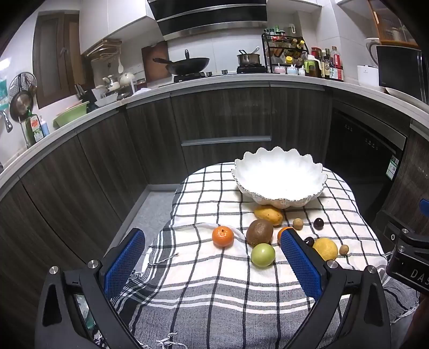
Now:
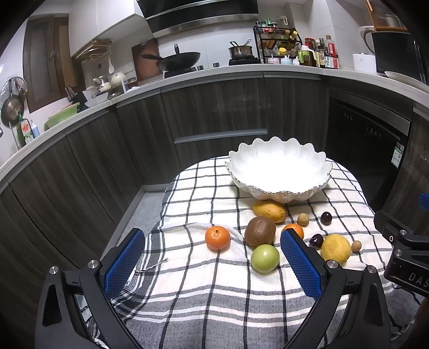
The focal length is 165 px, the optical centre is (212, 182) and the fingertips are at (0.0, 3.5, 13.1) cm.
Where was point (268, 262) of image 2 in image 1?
[265, 258]
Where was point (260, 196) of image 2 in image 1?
[261, 201]
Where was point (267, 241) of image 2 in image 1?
[265, 240]
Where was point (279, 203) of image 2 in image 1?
[277, 209]
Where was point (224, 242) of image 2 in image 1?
[228, 240]
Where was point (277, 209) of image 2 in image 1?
[275, 214]
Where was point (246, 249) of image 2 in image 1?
[247, 247]
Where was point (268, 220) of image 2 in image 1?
[267, 223]
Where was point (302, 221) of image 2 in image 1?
[296, 225]
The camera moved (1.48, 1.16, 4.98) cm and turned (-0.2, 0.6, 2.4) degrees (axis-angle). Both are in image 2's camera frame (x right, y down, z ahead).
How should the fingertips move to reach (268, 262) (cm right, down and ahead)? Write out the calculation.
Match in image 1: (265, 258)
Lens distortion: too large to triangulate
Depth by eye: about 22.5 cm
Right of the camera: about 8.6 cm
Down from the camera: about 12.4 cm
From the fingertips = (right, down, depth) - fingertips = (8.6, 12.4, 22.5) - (0.0, 3.5, 13.1) = (8.6, 8.9, 9.4) cm
Between the fingers? no
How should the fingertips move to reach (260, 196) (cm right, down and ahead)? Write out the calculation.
Match in image 1: (261, 201)
Lens distortion: small
Without the rotation = (261, 201) rotated by (0.2, -0.6, -2.4) degrees = (260, 198)
Parallax in y = 198 - 196 = 2 px, too small to triangulate
Depth by eye: about 33.9 cm
Right of the camera: about 10.1 cm
Down from the camera: about 2.8 cm
From the fingertips = (right, down, depth) - fingertips = (10.1, 2.8, 33.9) - (0.0, 3.5, 13.1) = (10.1, -0.7, 20.8) cm
Between the fingers? no
